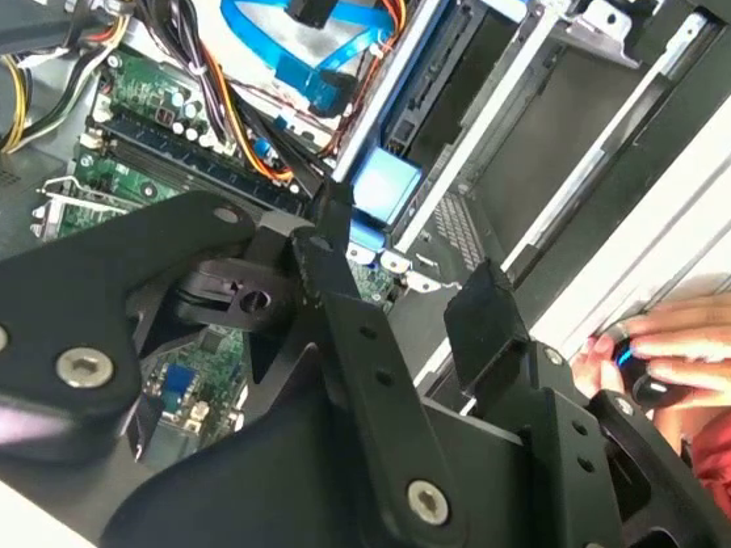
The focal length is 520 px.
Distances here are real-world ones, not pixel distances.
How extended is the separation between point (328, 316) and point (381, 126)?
142 mm

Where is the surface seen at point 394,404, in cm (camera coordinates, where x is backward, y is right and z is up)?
(-7.4, 0.4, -1.9)

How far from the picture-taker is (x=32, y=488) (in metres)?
0.06

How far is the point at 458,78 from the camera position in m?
0.19

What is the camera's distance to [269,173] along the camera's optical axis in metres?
0.32

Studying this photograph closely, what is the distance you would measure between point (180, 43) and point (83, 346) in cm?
24.4

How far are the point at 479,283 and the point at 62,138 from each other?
0.33 meters

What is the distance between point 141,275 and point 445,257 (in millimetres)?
186

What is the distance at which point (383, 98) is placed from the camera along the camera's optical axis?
0.20 meters

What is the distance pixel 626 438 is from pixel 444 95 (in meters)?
0.14

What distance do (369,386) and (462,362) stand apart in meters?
0.06

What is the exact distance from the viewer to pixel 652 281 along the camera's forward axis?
0.41 m

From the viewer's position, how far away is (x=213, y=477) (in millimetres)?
61

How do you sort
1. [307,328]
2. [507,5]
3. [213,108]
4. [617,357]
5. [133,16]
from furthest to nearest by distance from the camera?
[617,357], [133,16], [213,108], [507,5], [307,328]

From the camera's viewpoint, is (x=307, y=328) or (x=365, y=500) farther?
(x=307, y=328)

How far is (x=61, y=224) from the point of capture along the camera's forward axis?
0.38 metres

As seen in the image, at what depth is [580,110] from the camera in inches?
9.79

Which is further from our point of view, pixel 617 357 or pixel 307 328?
pixel 617 357

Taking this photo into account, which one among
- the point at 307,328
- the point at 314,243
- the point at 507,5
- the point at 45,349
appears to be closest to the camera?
the point at 45,349

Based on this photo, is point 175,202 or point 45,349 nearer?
point 45,349

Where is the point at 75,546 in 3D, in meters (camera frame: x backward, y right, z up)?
(-0.056, -0.031, -0.029)

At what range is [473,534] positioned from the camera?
68mm

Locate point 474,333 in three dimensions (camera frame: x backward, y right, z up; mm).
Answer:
(-135, 28, -16)
